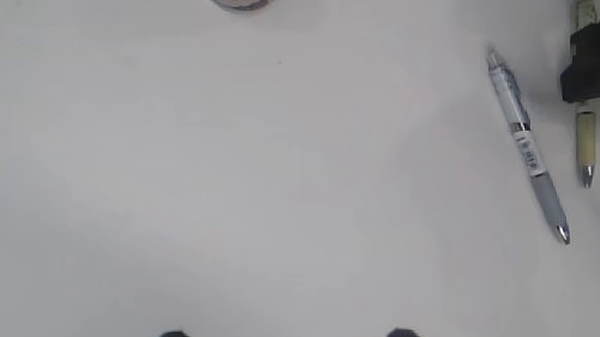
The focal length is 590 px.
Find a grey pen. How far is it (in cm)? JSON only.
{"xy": [505, 84], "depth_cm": 42.6}
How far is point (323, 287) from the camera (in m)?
0.411
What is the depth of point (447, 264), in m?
0.427
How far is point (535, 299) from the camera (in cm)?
43.9
